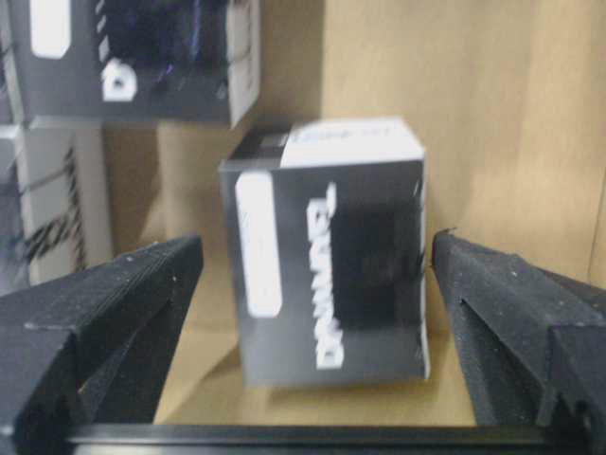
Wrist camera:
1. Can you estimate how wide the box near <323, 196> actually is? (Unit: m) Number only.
0.046
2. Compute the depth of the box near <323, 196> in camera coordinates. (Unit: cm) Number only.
14.2
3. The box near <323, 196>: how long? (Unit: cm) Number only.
7.7
